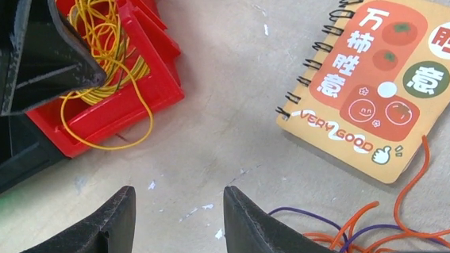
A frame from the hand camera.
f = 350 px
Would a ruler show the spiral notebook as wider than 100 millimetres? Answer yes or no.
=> No.
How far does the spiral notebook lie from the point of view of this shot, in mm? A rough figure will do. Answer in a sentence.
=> The camera is 201 millimetres from the spiral notebook.
